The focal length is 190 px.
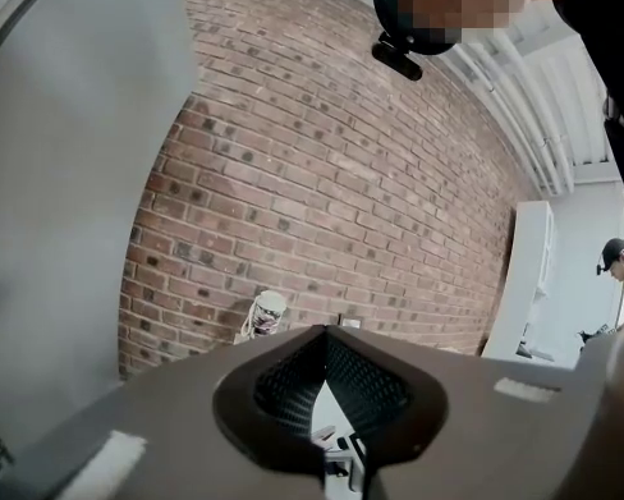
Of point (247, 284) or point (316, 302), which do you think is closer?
point (247, 284)

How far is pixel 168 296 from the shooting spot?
0.525 m

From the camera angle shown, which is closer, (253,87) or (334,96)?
(253,87)

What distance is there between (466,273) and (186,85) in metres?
1.471

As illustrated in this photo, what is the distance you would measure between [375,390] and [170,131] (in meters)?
0.738

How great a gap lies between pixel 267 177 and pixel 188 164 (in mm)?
247

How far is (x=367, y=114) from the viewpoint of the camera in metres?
0.637

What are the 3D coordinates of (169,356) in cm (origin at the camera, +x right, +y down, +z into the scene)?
(-48.7, 36.8, 54.1)

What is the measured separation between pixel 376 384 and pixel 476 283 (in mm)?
1363

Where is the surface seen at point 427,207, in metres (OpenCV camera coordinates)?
(0.522, -0.186, 0.776)

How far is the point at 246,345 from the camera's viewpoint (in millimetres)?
89

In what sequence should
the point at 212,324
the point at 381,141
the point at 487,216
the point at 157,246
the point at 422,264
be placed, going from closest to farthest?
the point at 157,246, the point at 212,324, the point at 381,141, the point at 422,264, the point at 487,216

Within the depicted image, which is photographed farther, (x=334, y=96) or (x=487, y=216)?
(x=487, y=216)

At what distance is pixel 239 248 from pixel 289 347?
0.532m

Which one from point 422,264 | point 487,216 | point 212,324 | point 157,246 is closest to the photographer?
point 157,246

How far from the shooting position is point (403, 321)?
80.9cm

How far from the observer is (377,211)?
69.8 centimetres

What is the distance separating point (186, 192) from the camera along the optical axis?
506 millimetres

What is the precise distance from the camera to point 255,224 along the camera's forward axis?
578 mm

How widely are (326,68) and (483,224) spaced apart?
4.011 ft

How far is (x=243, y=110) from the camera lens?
0.514 meters

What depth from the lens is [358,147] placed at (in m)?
0.644

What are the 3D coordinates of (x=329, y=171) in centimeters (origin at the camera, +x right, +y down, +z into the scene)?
(5.8, -26.6, 62.4)
